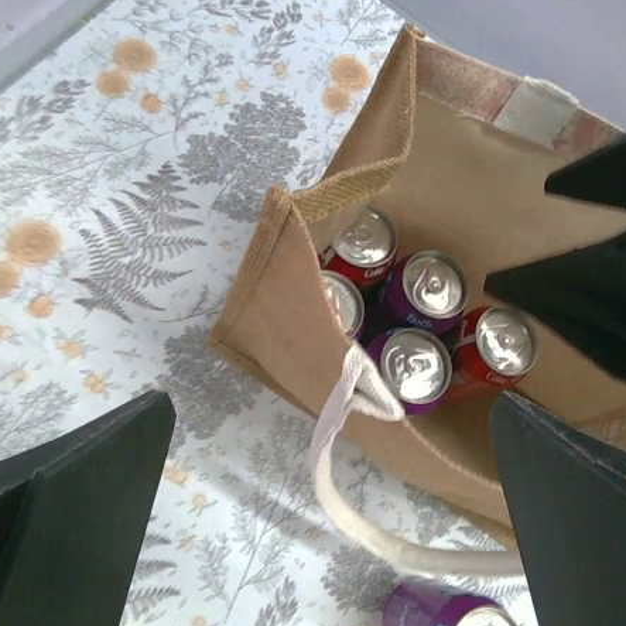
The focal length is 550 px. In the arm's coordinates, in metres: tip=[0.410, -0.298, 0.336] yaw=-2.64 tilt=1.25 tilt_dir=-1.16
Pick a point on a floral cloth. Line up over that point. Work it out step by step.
Floral cloth: pixel (67, 240)
Where the gripper would land: (224, 491)
Offset right in the image ≈ -0.147 m
Offset up in the image ≈ 0.198 m
Image right, in the arm's axes = (cos(yaw), sin(yaw)) = (cos(-2.64), sin(-2.64)) = (-0.877, -0.481)
Image up, in the arm's axes = (-sin(yaw), cos(yaw)) = (0.481, -0.877)
Move = offset right × image right + offset up × image up = -0.147 × (-0.877, -0.481) + 0.198 × (0.481, -0.877) = (0.224, -0.103) m
New position = tip + move = (0.410, -0.298) + (0.224, -0.103) = (0.634, -0.401) m
Distance to move = √(0.224² + (-0.103)²) = 0.247 m
Lined up to begin with (within 0.02 m)? 0.247 ≥ 0.02, so no
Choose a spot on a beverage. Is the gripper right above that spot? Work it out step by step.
Beverage: pixel (413, 359)
Where the gripper would land: (224, 491)
Offset right in the image ≈ 0.114 m
Offset up in the image ≈ 0.083 m
Image right, in the arm's axes = (cos(yaw), sin(yaw)) = (cos(-2.64), sin(-2.64)) = (-0.877, -0.481)
Image up, in the arm's axes = (-sin(yaw), cos(yaw)) = (0.481, -0.877)
Move = offset right × image right + offset up × image up = 0.114 × (-0.877, -0.481) + 0.083 × (0.481, -0.877) = (-0.060, -0.128) m
New position = tip + move = (0.410, -0.298) + (-0.060, -0.128) = (0.350, -0.426) m
Distance to move = √((-0.060)² + (-0.128)²) = 0.141 m
Lined up (within 0.02 m)? 0.141 ≥ 0.02, so no
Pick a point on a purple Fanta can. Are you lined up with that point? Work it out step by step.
Purple Fanta can: pixel (434, 625)
Where the gripper would land: (224, 491)
Offset right in the image ≈ 0.133 m
Offset up in the image ≈ -0.089 m
Image right, in the arm's axes = (cos(yaw), sin(yaw)) = (cos(-2.64), sin(-2.64)) = (-0.877, -0.481)
Image up, in the arm's axes = (-sin(yaw), cos(yaw)) = (0.481, -0.877)
Move = offset right × image right + offset up × image up = 0.133 × (-0.877, -0.481) + (-0.089) × (0.481, -0.877) = (-0.159, 0.014) m
New position = tip + move = (0.410, -0.298) + (-0.159, 0.014) = (0.251, -0.284) m
Distance to move = √((-0.159)² + 0.014²) = 0.160 m
Lined up (within 0.02 m)? 0.160 ≥ 0.02, so no
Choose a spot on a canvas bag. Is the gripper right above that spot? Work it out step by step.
Canvas bag: pixel (454, 144)
Where the gripper would land: (224, 491)
Offset right in the image ≈ 0.104 m
Offset up in the image ≈ 0.189 m
Image right, in the arm's axes = (cos(yaw), sin(yaw)) = (cos(-2.64), sin(-2.64)) = (-0.877, -0.481)
Image up, in the arm's axes = (-sin(yaw), cos(yaw)) = (0.481, -0.877)
Move = offset right × image right + offset up × image up = 0.104 × (-0.877, -0.481) + 0.189 × (0.481, -0.877) = (0.000, -0.216) m
New position = tip + move = (0.410, -0.298) + (0.000, -0.216) = (0.410, -0.514) m
Distance to move = √(0.000² + (-0.216)²) = 0.216 m
Lined up (within 0.02 m)? 0.216 ≥ 0.02, so no
